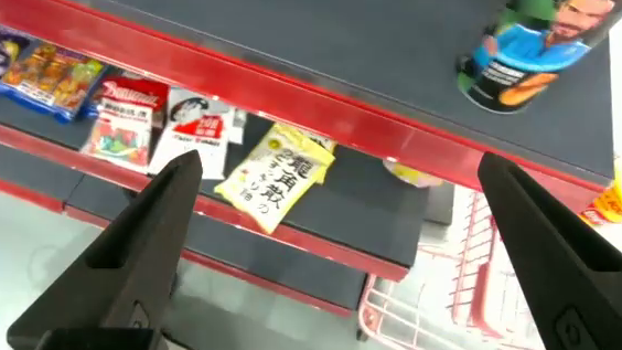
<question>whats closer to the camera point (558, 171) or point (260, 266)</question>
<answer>Point (558, 171), it seems.</answer>
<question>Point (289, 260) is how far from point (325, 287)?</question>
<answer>Just about 12.7cm.</answer>
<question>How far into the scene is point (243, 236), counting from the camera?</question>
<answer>103.5cm, roughly.</answer>
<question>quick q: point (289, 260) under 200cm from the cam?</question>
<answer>yes</answer>
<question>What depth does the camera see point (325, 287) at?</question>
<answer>I'd estimate 100.9cm.</answer>
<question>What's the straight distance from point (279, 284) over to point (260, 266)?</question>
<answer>Close to 7.1cm.</answer>
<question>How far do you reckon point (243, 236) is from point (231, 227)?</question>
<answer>I'd say 4.3cm.</answer>
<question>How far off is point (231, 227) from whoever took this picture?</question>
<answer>Estimated at 103.9cm.</answer>
